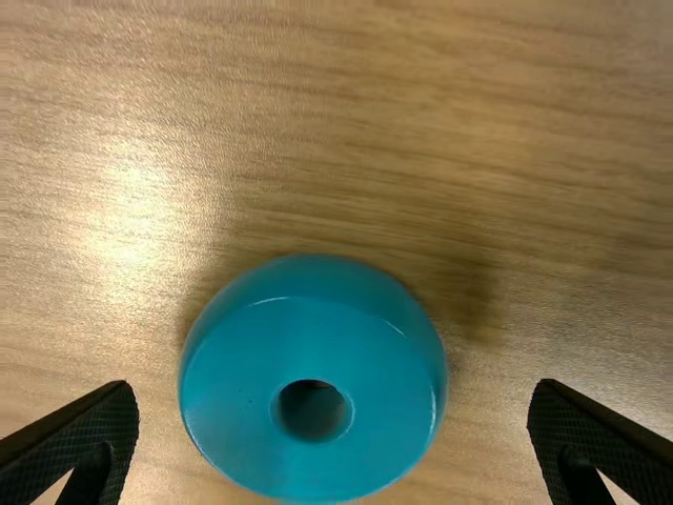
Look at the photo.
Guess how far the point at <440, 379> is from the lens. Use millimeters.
Approximately 87 mm.
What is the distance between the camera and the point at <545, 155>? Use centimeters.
About 8.6 cm.
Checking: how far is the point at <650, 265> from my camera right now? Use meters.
0.094 m from the camera.
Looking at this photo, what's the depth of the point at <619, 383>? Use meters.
The point at <619, 383> sits about 0.106 m away.
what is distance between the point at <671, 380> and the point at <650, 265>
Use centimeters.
It's about 3.5 cm.
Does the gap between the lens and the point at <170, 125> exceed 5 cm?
Yes
